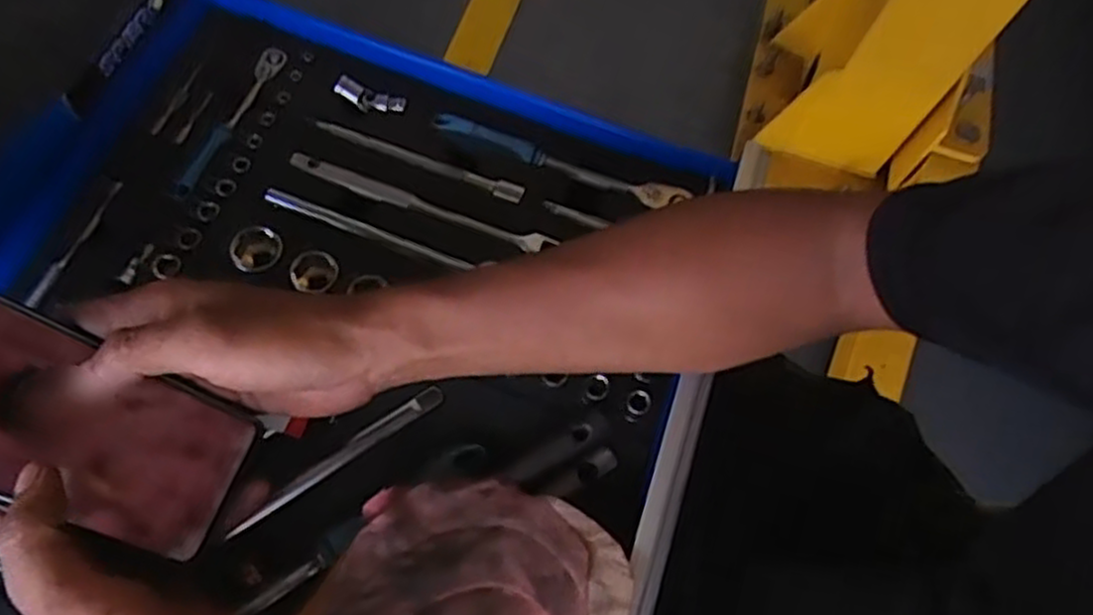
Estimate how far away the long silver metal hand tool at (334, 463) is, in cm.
42.4
